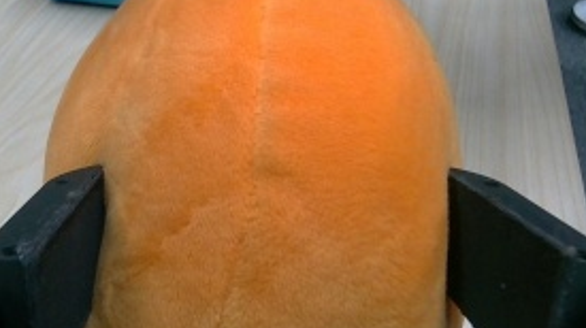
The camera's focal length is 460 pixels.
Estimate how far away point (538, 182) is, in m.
0.193
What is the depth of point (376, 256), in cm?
7.5
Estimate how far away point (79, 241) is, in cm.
7.5
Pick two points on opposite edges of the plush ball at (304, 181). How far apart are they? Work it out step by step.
True span ≈ 6.1 cm
Opposite edges: (107, 184), (444, 179)
Span in pixels = √((444 − 107)² + (184 − 179)²) = 337 px
